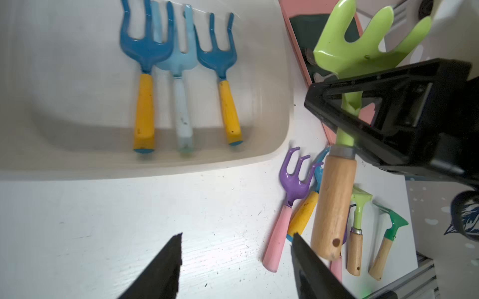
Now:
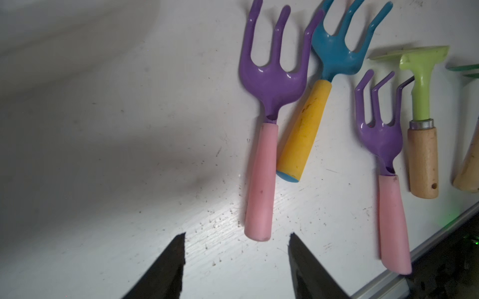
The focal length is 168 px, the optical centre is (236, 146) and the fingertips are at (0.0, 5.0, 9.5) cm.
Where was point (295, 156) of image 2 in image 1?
[297, 228]
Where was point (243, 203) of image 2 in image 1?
[264, 247]
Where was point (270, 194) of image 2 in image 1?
[282, 245]
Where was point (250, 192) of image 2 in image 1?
[270, 242]
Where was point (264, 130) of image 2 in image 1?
[284, 208]
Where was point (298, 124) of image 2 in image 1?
[301, 212]
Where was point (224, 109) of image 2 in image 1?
[268, 190]
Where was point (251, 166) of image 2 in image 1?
[274, 226]
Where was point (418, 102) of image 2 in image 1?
[356, 218]
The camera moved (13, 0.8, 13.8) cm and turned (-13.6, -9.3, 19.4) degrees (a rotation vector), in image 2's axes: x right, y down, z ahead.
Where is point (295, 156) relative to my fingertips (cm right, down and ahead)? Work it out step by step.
Same point in image 1: (297, 228)
Lens distortion: small
Without the rotation = (297, 228) rotated by (13.6, 9.3, -19.4) degrees = (342, 159)
Disparity in x = 342 - 295 = 47 px
Pixels from centre = 342 - 236 = 106 px
Depth = (focal length · move right - pixels from centre · move ahead) / disparity = (168 · 13 - 106 · 13.8) / 47 = (2184 - 1462.8) / 47 = 721.2 / 47 = 15.3 cm
Right of the camera = (x - centre x) · depth / focal length = (295 - 236) · 15.3 / 168 = 5.4 cm
Down from the camera = (y - centre y) · depth / focal length = (156 - 146) · 15.3 / 168 = 0.9 cm
Offset = (right, down, depth) - fingertips = (5.4, 0.9, 15.3) - (0.0, 5.0, 9.5) = (5.4, -4.1, 5.8) cm
Between the fingers? no
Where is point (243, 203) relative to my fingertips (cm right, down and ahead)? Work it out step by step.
Same point in image 1: (264, 247)
Lens distortion: small
Without the rotation = (264, 247) rotated by (13.6, 9.3, -19.4) degrees = (313, 185)
Disparity in x = 313 - 243 = 70 px
Pixels from centre = 313 - 236 = 77 px
Depth = (focal length · move right - pixels from centre · move ahead) / disparity = (168 · 13 - 77 · 13.8) / 70 = (2184 - 1062.6) / 70 = 1121.4 / 70 = 16.0 cm
Right of the camera ≈ 0.7 cm
Down from the camera ≈ 5.2 cm
Offset = (right, down, depth) - fingertips = (0.7, 5.2, 16.0) - (0.0, 5.0, 9.5) = (0.7, 0.2, 6.5) cm
Between the fingers? no
